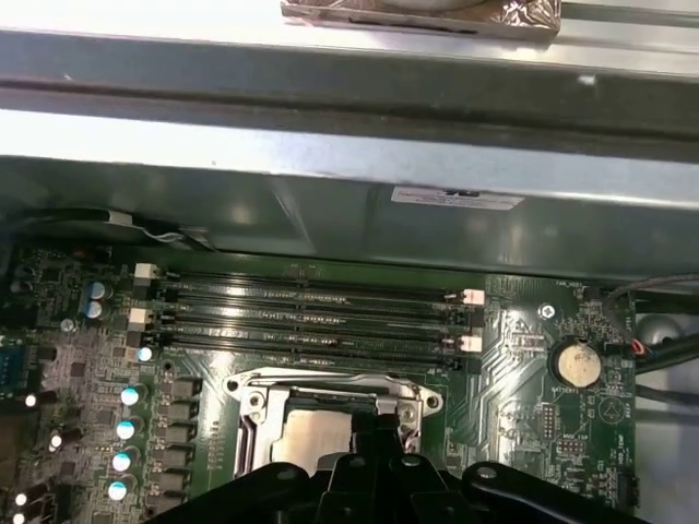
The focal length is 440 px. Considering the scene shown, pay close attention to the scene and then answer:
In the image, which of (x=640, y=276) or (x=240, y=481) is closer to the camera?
(x=240, y=481)

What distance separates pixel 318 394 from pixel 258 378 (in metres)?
0.03

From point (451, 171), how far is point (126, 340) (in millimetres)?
175

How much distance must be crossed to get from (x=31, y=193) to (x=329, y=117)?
0.418ft

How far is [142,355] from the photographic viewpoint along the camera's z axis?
19.7 centimetres

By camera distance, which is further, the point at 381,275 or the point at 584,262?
the point at 381,275

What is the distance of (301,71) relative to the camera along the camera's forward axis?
6.3cm

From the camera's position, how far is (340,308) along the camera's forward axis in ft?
0.68

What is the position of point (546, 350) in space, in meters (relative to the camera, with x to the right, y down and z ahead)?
(0.095, 0.040, 0.206)

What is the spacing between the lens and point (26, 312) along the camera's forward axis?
20.5 cm

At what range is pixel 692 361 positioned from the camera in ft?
0.73

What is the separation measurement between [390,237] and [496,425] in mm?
109

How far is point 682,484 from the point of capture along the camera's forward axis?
0.21m

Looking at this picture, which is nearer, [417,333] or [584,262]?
[584,262]

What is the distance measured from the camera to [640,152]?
0.06m

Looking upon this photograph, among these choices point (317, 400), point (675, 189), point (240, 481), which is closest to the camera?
point (675, 189)

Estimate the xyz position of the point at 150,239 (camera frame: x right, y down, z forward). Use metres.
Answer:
(-0.091, -0.013, 0.200)

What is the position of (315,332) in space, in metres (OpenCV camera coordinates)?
(-0.015, 0.031, 0.205)

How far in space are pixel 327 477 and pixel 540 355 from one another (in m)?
0.14

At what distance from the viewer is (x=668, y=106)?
0.06 meters

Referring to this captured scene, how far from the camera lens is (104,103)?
0.06 metres

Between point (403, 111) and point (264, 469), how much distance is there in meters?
0.09

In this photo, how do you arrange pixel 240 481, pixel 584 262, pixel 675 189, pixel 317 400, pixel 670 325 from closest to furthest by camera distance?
pixel 675 189 → pixel 240 481 → pixel 584 262 → pixel 317 400 → pixel 670 325
